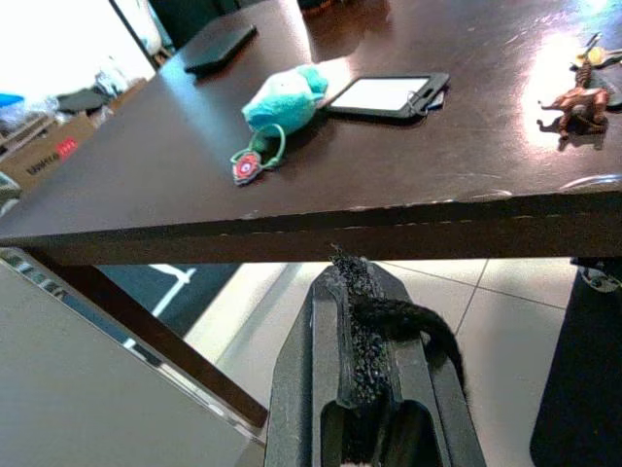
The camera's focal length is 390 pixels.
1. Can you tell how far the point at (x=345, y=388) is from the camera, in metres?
0.066m.
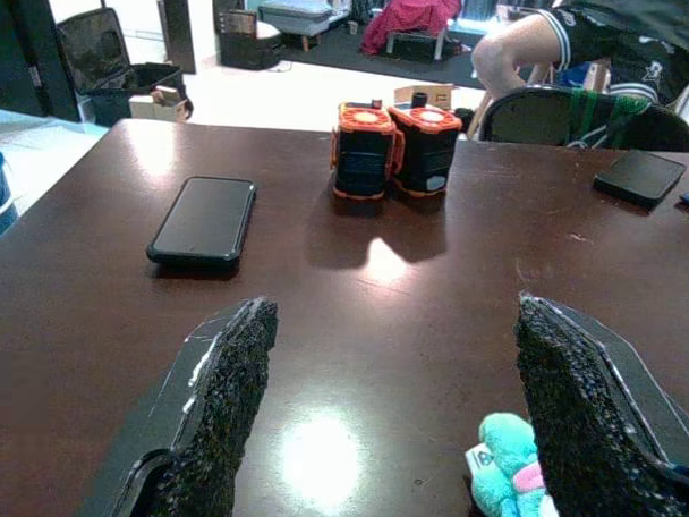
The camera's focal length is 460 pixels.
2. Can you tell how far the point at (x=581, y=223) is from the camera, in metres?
0.486m.
